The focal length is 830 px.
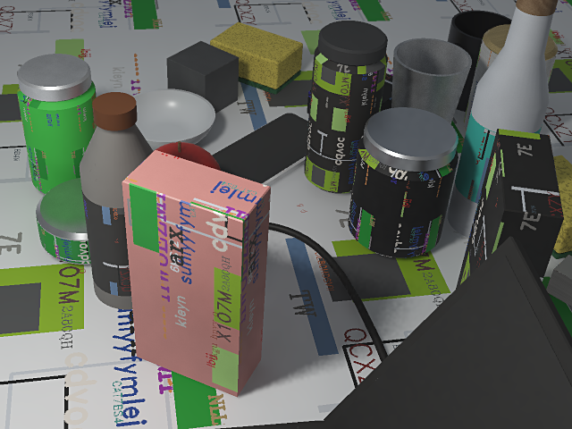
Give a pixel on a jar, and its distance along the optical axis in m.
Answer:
(55, 116), 0.708 m

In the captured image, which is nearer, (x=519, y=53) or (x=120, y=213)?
(x=120, y=213)

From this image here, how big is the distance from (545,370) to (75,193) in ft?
1.443

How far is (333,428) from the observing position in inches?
22.32

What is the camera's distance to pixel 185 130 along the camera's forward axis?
86.1cm

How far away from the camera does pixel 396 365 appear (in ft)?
1.757

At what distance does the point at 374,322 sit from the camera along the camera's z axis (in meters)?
0.671

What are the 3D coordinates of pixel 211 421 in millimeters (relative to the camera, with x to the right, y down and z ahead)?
(-53, 146, 587)

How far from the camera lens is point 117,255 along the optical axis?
629 millimetres

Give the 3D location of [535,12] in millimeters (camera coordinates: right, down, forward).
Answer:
(190, -153, 633)

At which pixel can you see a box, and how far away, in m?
(197, 268), 0.541 m

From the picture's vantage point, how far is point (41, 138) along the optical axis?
2.372 ft

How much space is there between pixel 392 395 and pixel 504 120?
0.267 m

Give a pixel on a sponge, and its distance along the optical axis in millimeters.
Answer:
(262,56), 916 millimeters

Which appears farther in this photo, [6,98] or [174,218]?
[6,98]

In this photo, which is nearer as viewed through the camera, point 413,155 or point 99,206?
point 99,206

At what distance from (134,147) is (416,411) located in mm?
263

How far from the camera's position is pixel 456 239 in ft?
2.484

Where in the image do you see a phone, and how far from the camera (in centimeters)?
[267, 151], 83.3 centimeters

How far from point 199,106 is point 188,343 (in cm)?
34.4

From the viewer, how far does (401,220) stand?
2.290 ft
